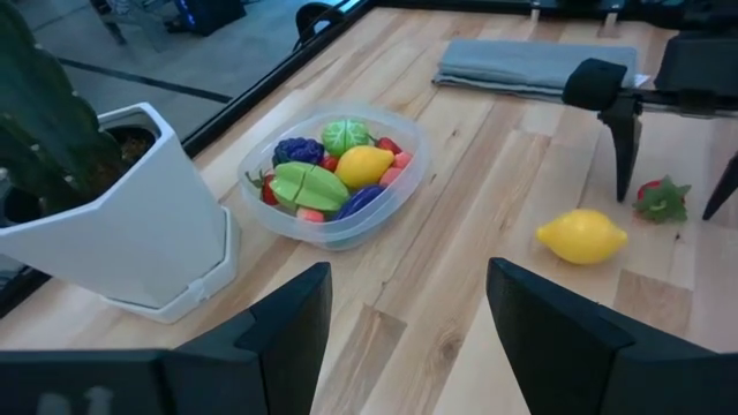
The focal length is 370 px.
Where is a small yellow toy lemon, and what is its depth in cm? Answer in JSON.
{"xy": [582, 236], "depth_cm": 28.4}
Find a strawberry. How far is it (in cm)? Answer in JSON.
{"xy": [660, 205], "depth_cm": 30.9}
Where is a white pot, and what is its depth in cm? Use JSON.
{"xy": [142, 246], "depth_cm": 26.7}
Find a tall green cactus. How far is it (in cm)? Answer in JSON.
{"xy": [62, 163], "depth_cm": 24.0}
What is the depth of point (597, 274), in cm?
29.4
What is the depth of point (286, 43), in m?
2.754
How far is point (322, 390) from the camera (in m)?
0.271
